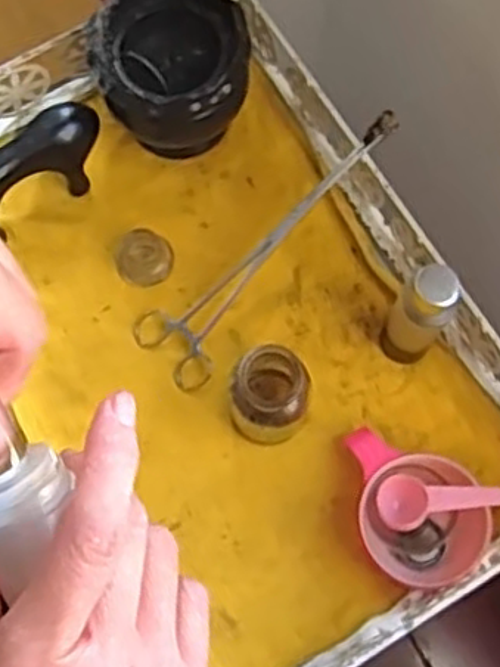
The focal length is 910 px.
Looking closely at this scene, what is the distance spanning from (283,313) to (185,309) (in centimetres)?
7.5

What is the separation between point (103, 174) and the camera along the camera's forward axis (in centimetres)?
72.2

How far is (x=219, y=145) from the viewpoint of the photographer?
0.730 metres

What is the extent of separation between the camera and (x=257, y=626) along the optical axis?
636 millimetres

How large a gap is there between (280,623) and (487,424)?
0.671 ft

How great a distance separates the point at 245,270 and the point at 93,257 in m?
0.124

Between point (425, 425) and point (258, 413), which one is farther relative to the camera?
point (425, 425)

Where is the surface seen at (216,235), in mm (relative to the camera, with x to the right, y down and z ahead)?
(-27, -78, 711)

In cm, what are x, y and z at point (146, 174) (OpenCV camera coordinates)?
(-8.3, -12.8, 72.5)

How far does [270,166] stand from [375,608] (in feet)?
1.125

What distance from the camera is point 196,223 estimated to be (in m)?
0.714

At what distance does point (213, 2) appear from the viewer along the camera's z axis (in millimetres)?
656

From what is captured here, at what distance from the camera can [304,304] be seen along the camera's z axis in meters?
0.693

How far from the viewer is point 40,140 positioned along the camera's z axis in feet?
2.169

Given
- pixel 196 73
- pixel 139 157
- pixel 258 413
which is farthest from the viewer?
pixel 139 157

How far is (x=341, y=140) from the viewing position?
0.682 metres

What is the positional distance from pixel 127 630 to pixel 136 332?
430mm

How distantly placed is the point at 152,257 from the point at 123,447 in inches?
16.94

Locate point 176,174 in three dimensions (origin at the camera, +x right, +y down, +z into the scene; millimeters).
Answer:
(-59, -128, 726)

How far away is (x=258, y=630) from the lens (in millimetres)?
635

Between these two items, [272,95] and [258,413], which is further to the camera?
[272,95]

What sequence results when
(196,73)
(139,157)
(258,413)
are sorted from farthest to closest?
1. (139,157)
2. (196,73)
3. (258,413)

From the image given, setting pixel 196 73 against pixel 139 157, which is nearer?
pixel 196 73
